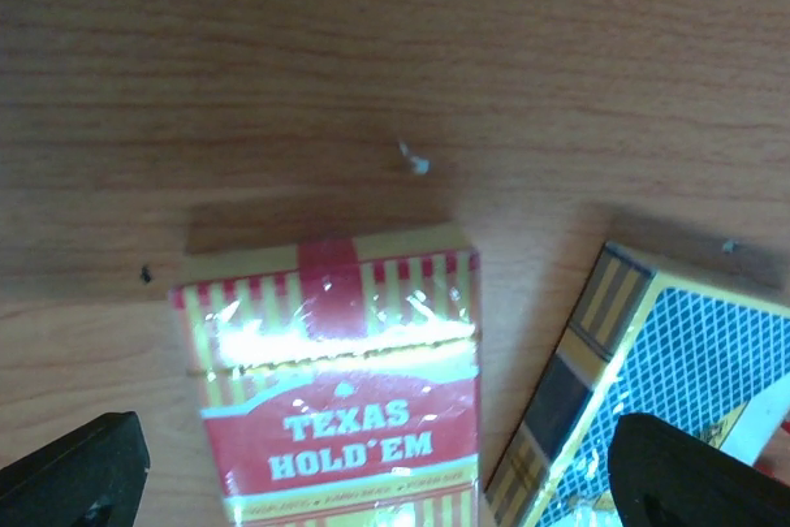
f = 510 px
Suppose the red deck seen at (346, 428) slid a tiny bit right within the picture. Would its on-screen distance from the blue-yellow deck seen at (665, 389) grow?
[A] yes [B] no
Answer:
B
From the camera's view, the space between the blue-yellow deck seen at (665, 389) and the red deck seen at (346, 428) lies on which side of the red deck seen at (346, 428), right or left?
[A] left [B] right
Answer:
B
